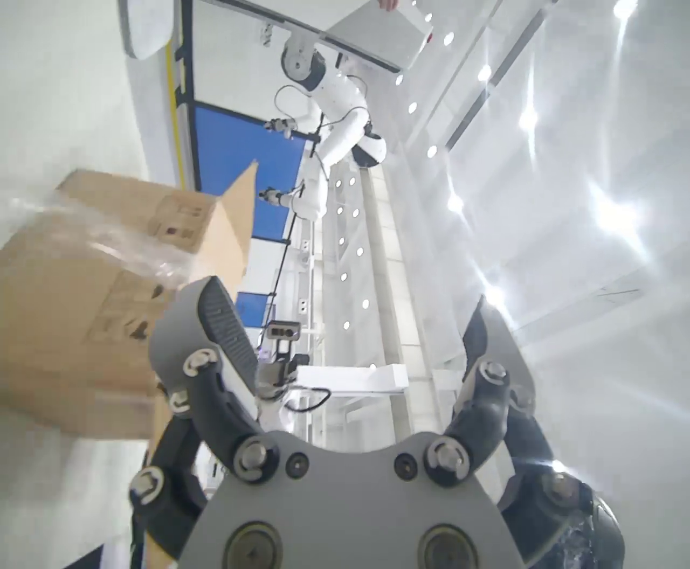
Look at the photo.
Q1. Guess how far the box @ (91, 280) is from the lens. I need it in centimeters. Digits only.
A1. 20.7

Q2. From where this photo was taken, how far away is the surface at (482, 123), in centimeters? Digits only.
A2. 608.5

Q3. What margin of depth does the surface at (383, 106) have over the surface at (165, 224), in centimeters? Digits only.
A3. 908.7

Q4. Which is further into the scene, the surface at (488, 164) or the surface at (137, 298)?
A4. surface at (488, 164)

Q5. How far does the box @ (91, 280) sit from the surface at (137, 298), in centimeters? Digits only.
A5. 4.1

